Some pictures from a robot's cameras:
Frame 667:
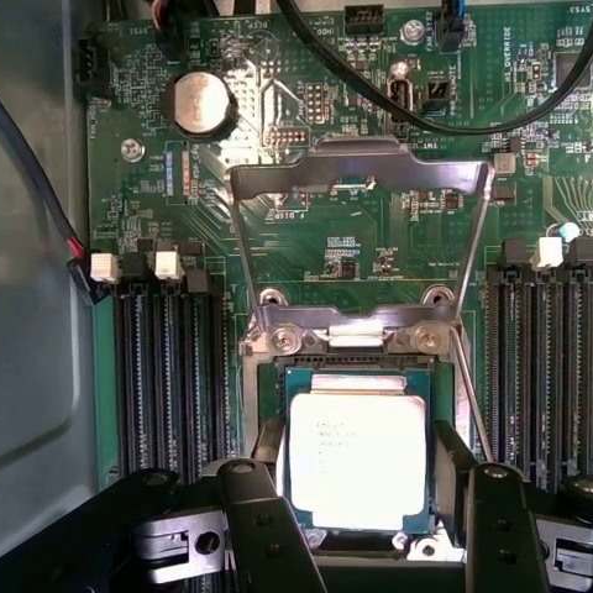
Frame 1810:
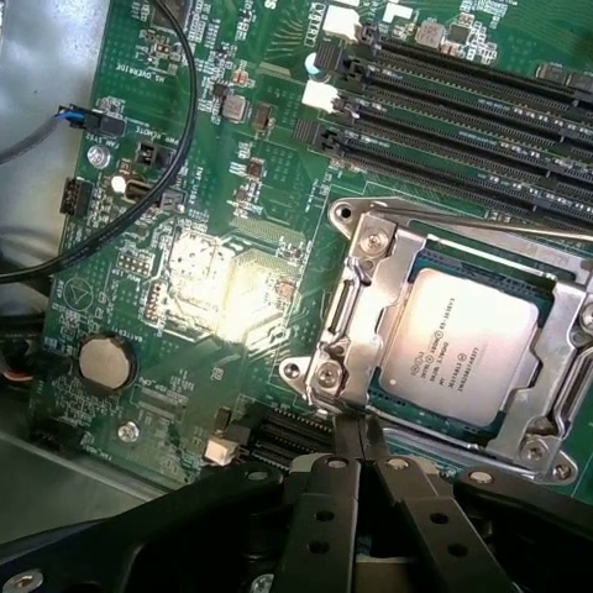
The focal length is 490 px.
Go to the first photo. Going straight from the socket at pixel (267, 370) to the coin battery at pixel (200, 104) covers 91 millimeters.
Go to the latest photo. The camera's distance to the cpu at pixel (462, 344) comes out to 148 millimeters.
